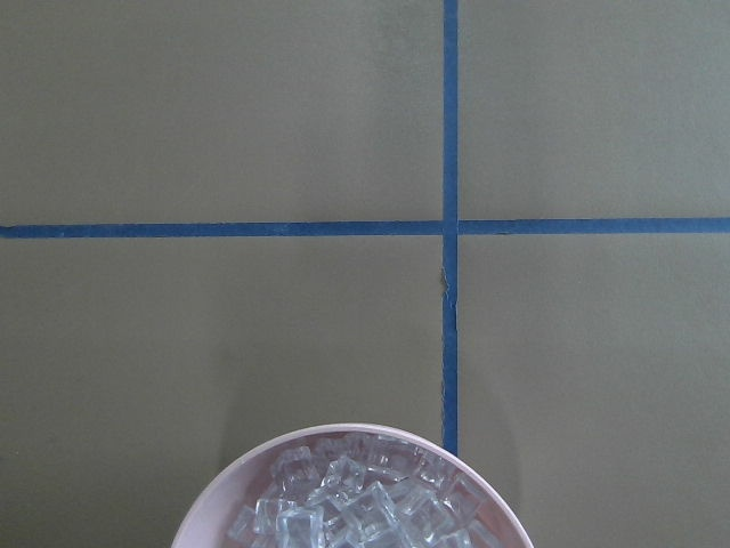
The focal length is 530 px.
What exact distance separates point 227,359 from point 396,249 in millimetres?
145

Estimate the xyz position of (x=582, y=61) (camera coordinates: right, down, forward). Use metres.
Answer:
(0.151, -0.148, 0.369)

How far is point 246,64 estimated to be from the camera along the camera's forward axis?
39.3 centimetres

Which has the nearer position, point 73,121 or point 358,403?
point 358,403

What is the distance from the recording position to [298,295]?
378 mm

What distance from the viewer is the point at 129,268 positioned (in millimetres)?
392

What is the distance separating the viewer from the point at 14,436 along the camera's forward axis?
1.288 feet

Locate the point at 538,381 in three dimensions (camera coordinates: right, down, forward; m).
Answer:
(0.117, 0.074, 0.358)

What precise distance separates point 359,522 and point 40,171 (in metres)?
0.346

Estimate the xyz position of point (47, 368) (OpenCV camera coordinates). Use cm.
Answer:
(-23.8, 7.2, 39.3)

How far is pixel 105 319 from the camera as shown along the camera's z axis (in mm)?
392

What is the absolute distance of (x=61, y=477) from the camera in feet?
1.269

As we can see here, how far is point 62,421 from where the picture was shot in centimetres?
39.0

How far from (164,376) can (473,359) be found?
0.730ft

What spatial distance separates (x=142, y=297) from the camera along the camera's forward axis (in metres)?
0.390

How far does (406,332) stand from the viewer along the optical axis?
1.211 ft

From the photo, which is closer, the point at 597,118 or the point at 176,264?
the point at 597,118

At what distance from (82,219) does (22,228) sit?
0.163 feet

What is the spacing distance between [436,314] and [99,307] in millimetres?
248

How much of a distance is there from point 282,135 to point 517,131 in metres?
0.168

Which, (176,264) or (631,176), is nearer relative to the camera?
(631,176)
